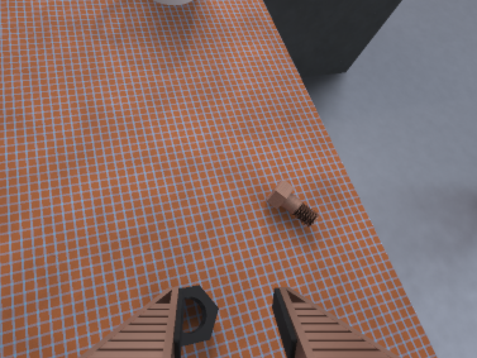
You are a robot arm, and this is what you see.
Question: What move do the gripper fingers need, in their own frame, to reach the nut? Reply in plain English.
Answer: Getting the fingertips onto the nut requires moving 0.5 centimetres left, 8.6 centimetres down and 7.8 centimetres forward.

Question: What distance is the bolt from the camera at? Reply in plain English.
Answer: Relative to the camera, the bolt sits at a depth of 26.8 centimetres.

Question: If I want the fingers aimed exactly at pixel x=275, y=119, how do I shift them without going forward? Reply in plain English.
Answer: The end effector points straight at pixel x=275, y=119 after shifting 7.1 centimetres right and 2.9 centimetres up.

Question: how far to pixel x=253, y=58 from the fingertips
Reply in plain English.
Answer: The distance separating pixel x=253, y=58 from the fingertips is 32.4 centimetres.

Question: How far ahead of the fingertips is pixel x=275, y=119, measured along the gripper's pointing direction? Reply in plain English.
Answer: The approach depth from the fingertips to pixel x=275, y=119 is about 24.6 centimetres.

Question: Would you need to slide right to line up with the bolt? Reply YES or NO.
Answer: YES

